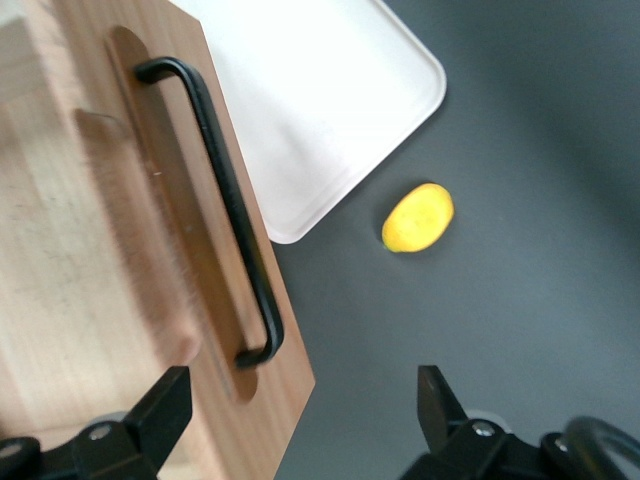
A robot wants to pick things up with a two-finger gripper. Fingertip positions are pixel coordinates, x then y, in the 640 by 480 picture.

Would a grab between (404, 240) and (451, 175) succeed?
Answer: No

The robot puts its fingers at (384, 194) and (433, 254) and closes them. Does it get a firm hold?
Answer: Yes

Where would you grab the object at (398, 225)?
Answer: [[392, 194], [442, 242]]

